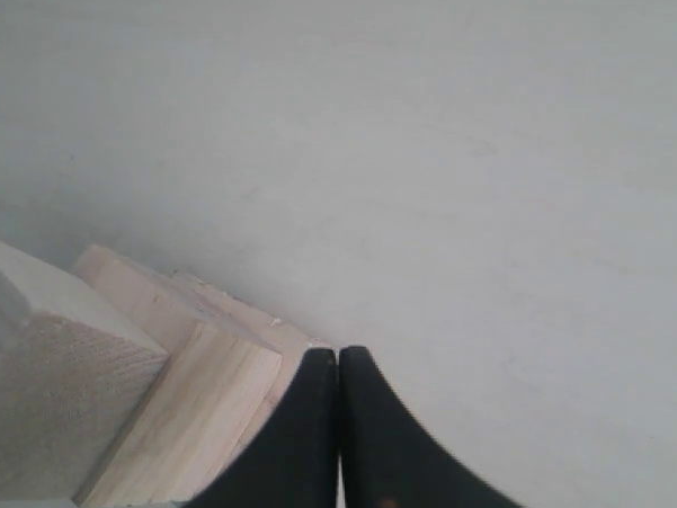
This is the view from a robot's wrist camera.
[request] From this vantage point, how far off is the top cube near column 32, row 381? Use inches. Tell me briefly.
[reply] It's 5.2in away.
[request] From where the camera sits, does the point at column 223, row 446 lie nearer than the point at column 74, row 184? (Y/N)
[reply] Y
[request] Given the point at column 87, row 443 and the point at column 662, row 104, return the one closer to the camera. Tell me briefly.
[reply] The closer one is the point at column 87, row 443.
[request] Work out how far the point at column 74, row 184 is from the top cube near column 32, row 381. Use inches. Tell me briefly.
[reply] 12.4in
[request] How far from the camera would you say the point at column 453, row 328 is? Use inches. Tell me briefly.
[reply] About 10.9in from the camera.
